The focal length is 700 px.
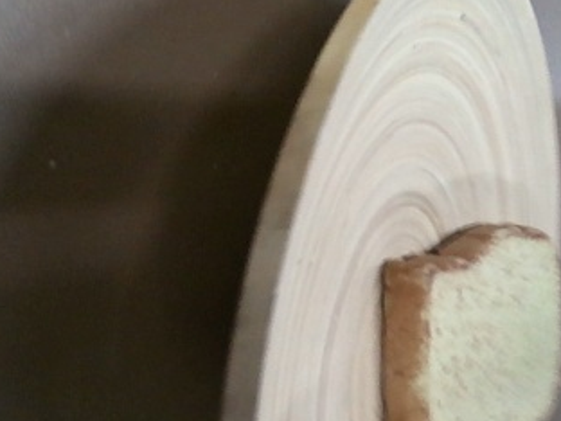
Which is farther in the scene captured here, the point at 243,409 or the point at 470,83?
the point at 470,83

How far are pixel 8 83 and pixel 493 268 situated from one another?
19.6 centimetres

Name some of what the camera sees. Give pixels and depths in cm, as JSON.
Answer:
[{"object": "plate", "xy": [421, 92], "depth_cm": 24.3}, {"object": "toast", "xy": [479, 364], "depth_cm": 28.0}]

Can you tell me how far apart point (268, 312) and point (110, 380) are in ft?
0.25

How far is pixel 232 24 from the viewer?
218 mm

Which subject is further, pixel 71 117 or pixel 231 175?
pixel 231 175

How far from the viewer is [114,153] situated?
191 mm

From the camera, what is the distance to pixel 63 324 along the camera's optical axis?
7.24 inches

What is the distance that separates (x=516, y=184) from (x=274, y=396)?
0.17 metres

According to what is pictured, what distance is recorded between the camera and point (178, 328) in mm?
213

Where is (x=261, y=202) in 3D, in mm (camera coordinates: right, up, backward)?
(-6, 2, -234)

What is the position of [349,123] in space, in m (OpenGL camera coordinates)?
(0.021, 0.026, -0.213)

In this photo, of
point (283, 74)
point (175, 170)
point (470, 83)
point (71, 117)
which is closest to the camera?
point (71, 117)

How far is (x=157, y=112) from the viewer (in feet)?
0.66

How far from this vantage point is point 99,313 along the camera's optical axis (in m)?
0.19

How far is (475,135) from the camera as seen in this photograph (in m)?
0.28

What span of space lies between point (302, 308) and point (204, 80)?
74 millimetres

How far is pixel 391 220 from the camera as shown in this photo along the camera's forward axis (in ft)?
0.82
